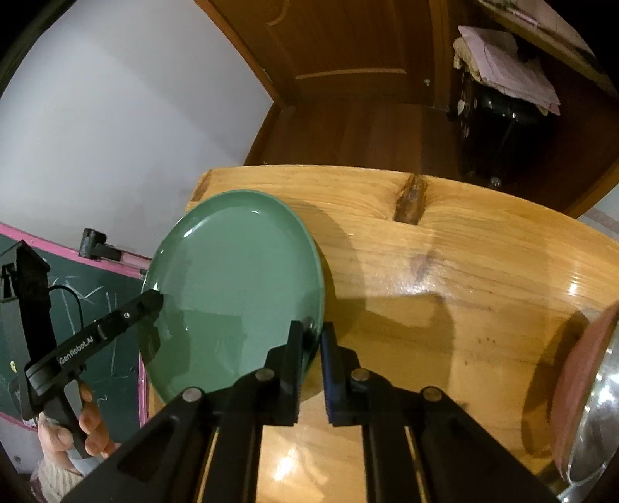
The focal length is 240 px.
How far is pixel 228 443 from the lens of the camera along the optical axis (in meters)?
0.046

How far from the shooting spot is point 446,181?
0.146 meters

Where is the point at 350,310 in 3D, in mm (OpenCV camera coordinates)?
(26, 29, 153)

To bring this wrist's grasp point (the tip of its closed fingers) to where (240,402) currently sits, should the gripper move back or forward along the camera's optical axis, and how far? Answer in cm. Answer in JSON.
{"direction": "back", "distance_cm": 6.7}

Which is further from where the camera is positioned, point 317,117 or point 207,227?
point 317,117

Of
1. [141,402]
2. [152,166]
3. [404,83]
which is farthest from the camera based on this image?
[404,83]

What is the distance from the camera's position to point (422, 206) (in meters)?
0.149

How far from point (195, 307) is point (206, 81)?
3.263ft

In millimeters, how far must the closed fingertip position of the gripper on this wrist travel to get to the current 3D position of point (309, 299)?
19

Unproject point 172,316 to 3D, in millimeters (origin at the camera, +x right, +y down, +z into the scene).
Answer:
(-121, 44, 179)

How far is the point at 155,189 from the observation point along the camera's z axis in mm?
661

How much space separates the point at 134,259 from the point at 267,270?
16.10 inches

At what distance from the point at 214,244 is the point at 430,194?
6.70 inches

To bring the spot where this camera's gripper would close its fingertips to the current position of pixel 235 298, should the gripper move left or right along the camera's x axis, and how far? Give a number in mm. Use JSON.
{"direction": "left", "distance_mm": 54}

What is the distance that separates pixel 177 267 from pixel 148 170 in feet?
2.233

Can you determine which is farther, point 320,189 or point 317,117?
point 317,117

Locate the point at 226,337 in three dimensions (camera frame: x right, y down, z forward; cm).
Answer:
(-6.0, 5.1, 15.7)

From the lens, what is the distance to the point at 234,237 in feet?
0.568

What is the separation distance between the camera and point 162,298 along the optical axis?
184mm

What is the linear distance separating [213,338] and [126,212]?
2.310ft

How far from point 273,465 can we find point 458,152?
1.113 metres

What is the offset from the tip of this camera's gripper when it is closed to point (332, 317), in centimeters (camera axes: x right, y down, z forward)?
(1.4, -0.2, 2.7)

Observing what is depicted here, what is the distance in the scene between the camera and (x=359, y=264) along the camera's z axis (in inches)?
6.21

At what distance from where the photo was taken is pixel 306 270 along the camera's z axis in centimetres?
13.8

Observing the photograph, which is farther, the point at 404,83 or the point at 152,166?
the point at 404,83

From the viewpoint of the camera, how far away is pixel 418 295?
0.457 feet

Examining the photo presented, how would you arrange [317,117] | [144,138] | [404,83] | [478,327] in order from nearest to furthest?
1. [478,327]
2. [144,138]
3. [404,83]
4. [317,117]
